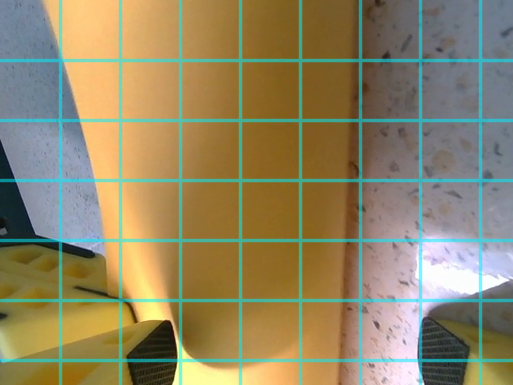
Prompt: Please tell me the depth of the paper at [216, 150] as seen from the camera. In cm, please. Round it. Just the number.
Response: 8

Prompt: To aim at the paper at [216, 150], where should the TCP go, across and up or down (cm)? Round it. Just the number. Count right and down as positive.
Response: -2, -5

